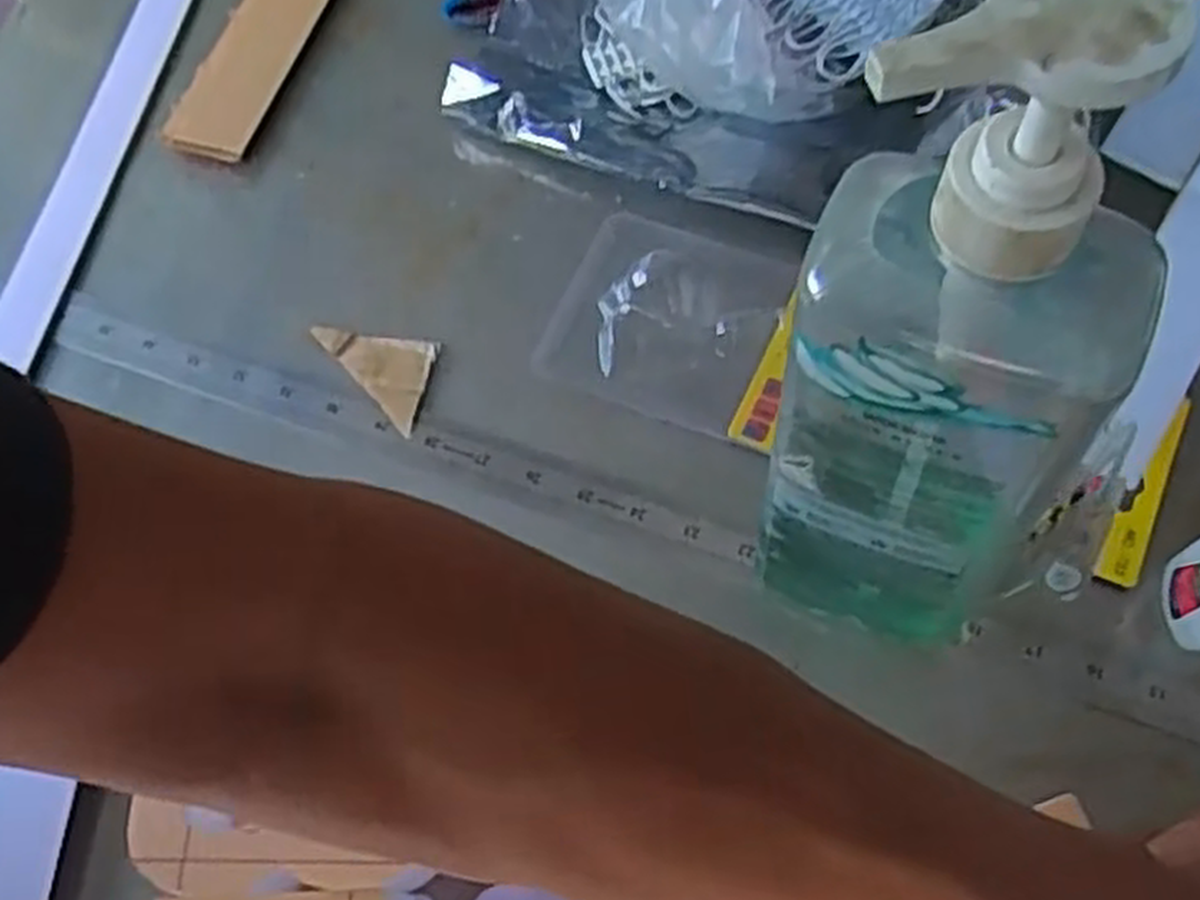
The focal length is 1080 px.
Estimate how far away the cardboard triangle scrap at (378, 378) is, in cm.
51.2
